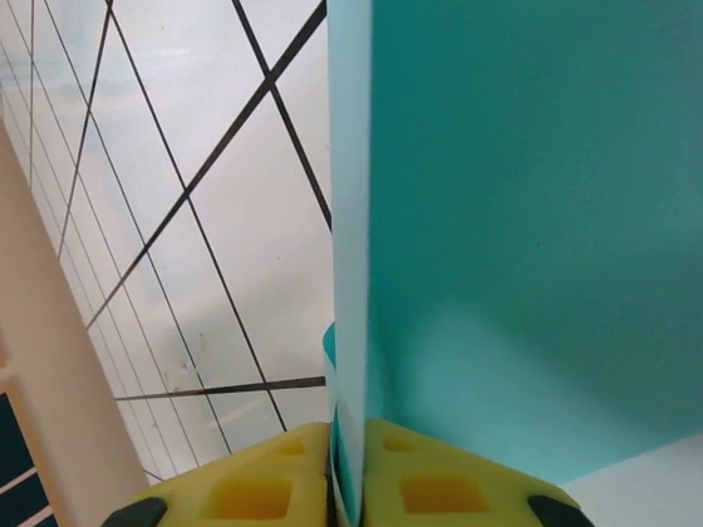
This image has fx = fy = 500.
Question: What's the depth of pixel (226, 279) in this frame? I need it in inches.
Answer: roughly 9.1 inches

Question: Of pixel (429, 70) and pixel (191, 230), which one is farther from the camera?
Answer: pixel (191, 230)

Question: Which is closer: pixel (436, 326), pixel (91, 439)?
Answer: pixel (436, 326)

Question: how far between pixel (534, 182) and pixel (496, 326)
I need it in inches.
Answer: roughly 1.3 inches

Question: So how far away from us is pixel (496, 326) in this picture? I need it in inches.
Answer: roughly 4.3 inches

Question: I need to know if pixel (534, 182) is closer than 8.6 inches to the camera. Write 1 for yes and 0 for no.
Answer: 1

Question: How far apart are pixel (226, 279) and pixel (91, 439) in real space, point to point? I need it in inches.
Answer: roughly 22.0 inches

